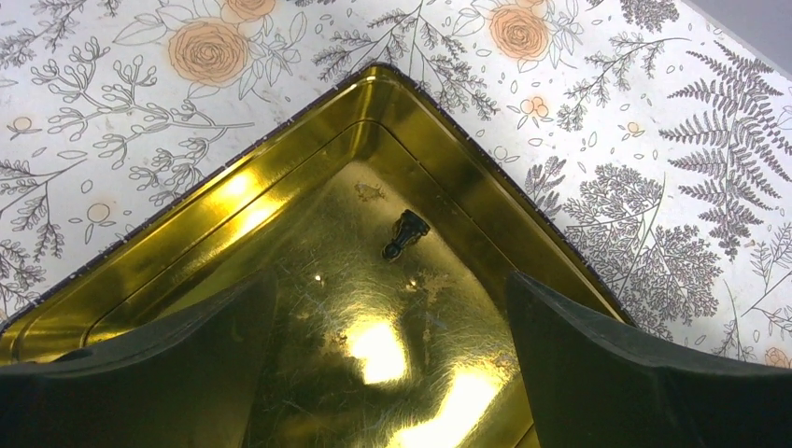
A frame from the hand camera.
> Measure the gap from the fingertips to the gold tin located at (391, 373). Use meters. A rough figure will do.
0.06 meters.
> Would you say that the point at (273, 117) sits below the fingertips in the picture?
No.
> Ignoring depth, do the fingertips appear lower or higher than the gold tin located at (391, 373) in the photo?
Higher.
